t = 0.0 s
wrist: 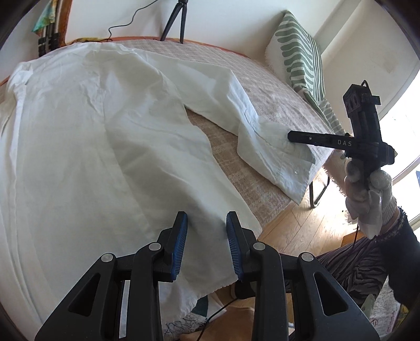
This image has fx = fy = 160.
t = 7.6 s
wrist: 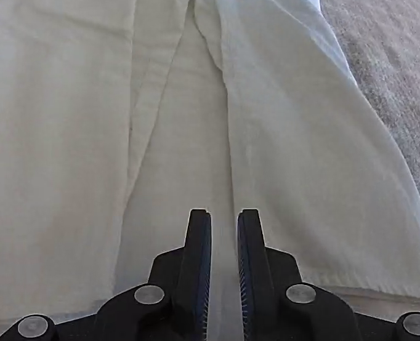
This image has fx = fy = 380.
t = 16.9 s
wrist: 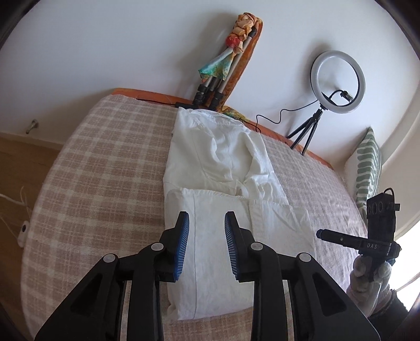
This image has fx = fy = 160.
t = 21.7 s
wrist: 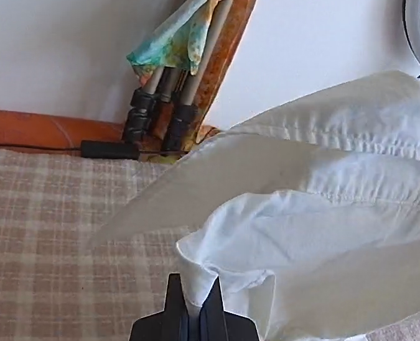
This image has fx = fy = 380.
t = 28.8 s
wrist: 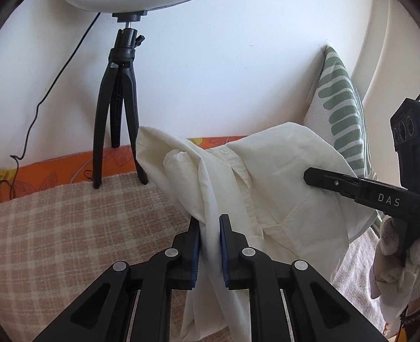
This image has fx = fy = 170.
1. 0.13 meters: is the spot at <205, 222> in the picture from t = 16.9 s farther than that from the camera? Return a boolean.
true
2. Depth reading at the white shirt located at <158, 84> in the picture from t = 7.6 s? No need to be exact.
The depth of the white shirt located at <158, 84> in the picture from t = 7.6 s is 0.19 meters.
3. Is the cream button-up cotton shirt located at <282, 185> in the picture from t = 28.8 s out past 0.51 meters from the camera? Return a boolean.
false
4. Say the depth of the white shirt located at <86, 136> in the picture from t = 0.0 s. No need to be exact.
Measured from the camera, the white shirt located at <86, 136> in the picture from t = 0.0 s is 0.13 meters away.
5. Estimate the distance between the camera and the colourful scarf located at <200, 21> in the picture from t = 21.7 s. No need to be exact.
In camera coordinates, the colourful scarf located at <200, 21> in the picture from t = 21.7 s has a depth of 0.36 meters.
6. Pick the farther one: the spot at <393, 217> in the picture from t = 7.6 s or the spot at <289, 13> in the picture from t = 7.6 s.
Between the spot at <393, 217> in the picture from t = 7.6 s and the spot at <289, 13> in the picture from t = 7.6 s, the object deeper in the scene is the spot at <289, 13> in the picture from t = 7.6 s.
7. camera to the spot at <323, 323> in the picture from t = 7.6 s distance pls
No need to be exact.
The camera depth at the spot at <323, 323> in the picture from t = 7.6 s is 0.07 meters.
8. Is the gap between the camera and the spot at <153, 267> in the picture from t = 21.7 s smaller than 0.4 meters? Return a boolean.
true
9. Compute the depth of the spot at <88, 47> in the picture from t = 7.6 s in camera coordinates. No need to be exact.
Relative to the camera, the spot at <88, 47> in the picture from t = 7.6 s sits at a depth of 0.18 meters.
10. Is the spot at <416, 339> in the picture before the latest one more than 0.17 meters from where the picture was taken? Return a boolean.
true
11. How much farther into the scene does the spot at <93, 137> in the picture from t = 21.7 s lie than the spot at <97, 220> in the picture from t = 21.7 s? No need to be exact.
Relative to the spot at <97, 220> in the picture from t = 21.7 s, the spot at <93, 137> in the picture from t = 21.7 s is further back by 0.10 meters.
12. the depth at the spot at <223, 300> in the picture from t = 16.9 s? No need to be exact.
The estimated depth of the spot at <223, 300> in the picture from t = 16.9 s from the camera is 0.15 meters.
